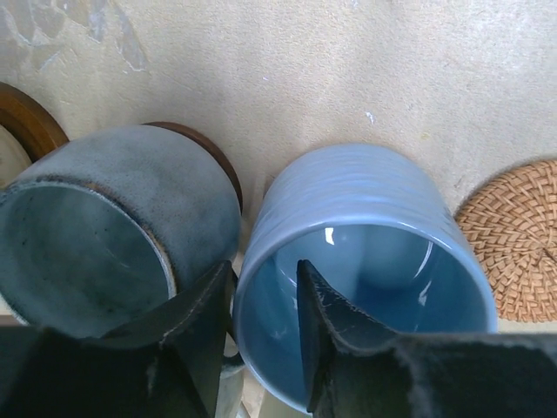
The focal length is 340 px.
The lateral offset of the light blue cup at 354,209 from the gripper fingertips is 1.2 in to the right.
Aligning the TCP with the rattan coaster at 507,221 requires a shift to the right.
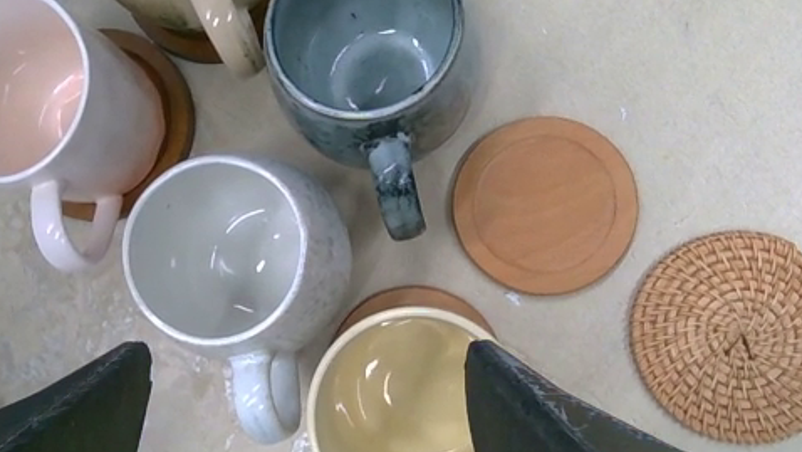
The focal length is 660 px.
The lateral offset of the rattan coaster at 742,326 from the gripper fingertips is 7.8 in to the right.
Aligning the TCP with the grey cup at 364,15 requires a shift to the right.
